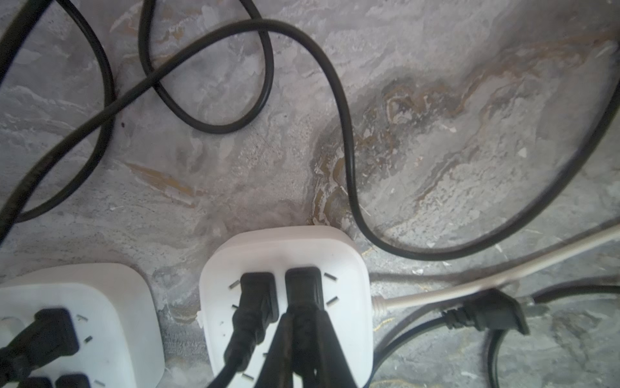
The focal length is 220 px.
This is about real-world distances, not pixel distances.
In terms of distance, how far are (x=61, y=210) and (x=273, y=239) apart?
0.491ft

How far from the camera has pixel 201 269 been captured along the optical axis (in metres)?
0.150

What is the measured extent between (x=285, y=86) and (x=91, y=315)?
0.169m

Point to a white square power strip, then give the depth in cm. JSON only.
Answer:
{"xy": [349, 262], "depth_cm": 11.9}

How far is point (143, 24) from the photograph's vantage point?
12.7 centimetres

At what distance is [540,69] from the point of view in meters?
0.127

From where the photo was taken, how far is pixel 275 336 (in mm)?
79

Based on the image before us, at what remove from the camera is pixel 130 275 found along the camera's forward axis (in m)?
0.144

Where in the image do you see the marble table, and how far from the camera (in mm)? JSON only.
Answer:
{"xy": [436, 134], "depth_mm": 134}

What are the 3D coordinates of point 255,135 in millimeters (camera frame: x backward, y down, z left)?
(-136, -37, 31)

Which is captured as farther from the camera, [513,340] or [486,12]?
[513,340]

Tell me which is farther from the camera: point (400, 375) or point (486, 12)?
point (400, 375)

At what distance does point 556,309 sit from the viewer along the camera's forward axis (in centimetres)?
14.9

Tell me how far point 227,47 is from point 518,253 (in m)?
0.222

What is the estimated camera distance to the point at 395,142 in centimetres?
13.5

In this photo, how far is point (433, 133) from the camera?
5.26 inches

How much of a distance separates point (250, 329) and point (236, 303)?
0.083 feet

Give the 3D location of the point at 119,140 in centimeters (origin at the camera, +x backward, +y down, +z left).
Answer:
(-13.9, -3.5, 11.8)

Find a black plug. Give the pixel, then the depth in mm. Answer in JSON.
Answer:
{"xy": [303, 282], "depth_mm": 112}
